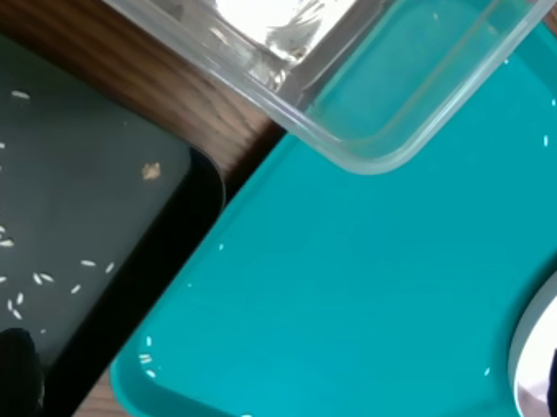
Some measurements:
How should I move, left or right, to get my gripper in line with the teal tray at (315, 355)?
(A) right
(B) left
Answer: (A)
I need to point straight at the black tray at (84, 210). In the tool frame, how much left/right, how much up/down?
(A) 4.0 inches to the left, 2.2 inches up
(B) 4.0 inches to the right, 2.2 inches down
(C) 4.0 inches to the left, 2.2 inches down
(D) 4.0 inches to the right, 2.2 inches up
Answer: (C)
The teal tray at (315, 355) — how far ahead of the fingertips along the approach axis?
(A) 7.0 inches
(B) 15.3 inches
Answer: (A)
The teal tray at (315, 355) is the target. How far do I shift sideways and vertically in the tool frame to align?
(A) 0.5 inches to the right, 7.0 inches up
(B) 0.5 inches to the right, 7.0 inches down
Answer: (B)
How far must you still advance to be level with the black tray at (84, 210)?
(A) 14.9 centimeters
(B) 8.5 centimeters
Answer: (A)
